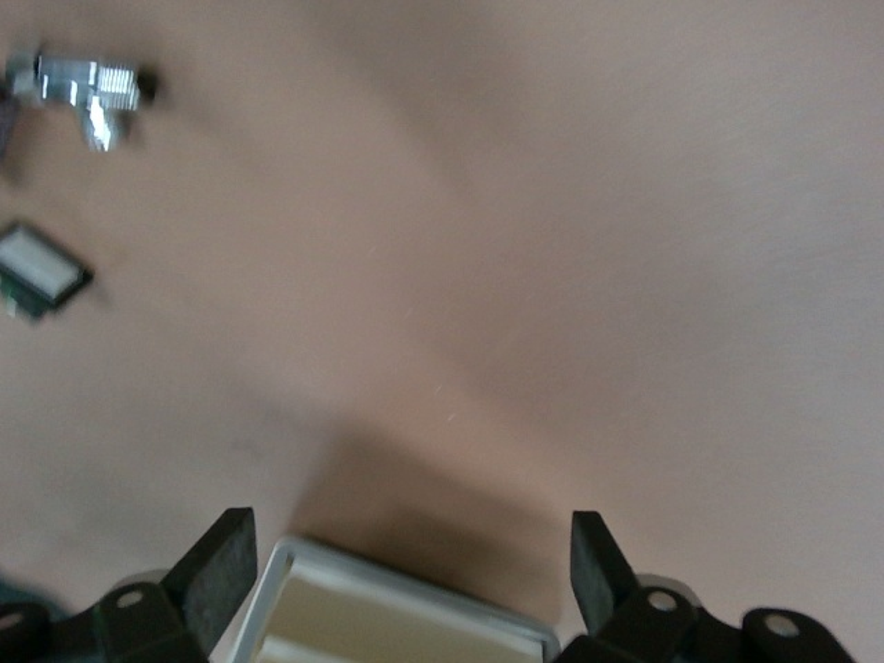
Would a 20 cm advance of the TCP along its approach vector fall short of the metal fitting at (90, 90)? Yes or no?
No
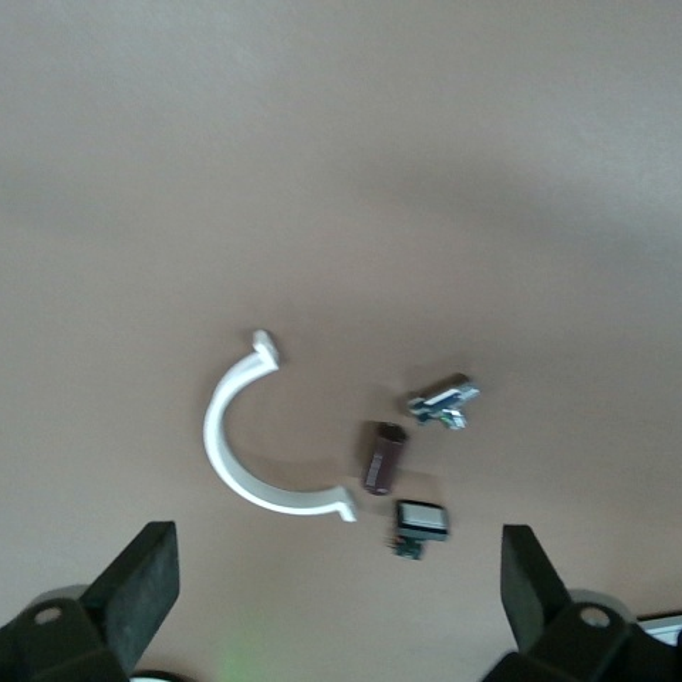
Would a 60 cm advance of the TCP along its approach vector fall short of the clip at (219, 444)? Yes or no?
No
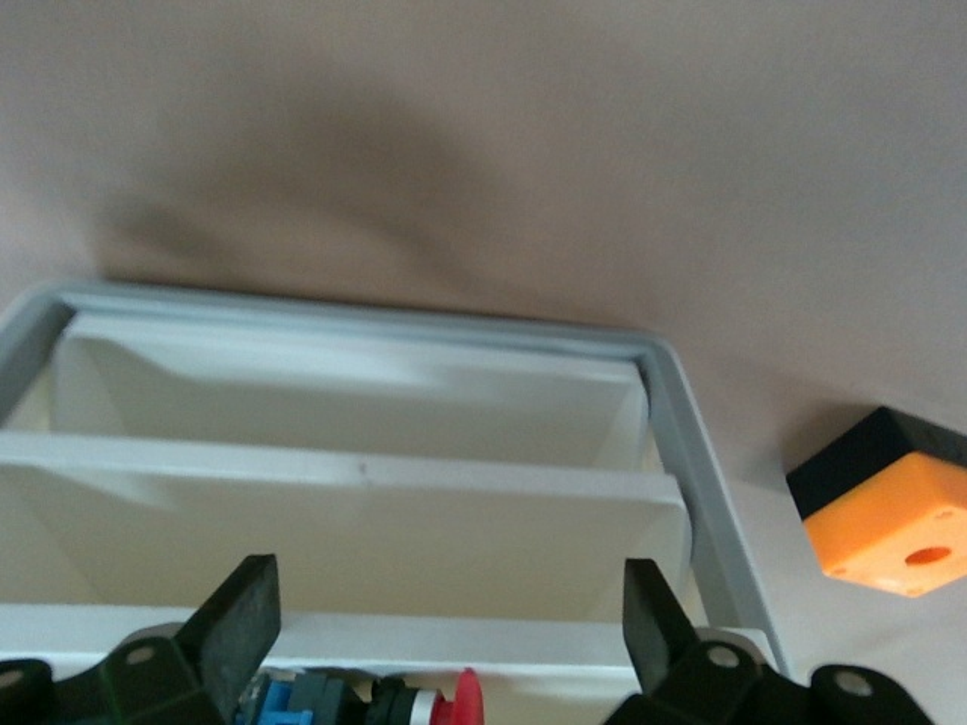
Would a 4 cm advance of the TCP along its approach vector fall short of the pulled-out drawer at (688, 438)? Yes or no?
Yes
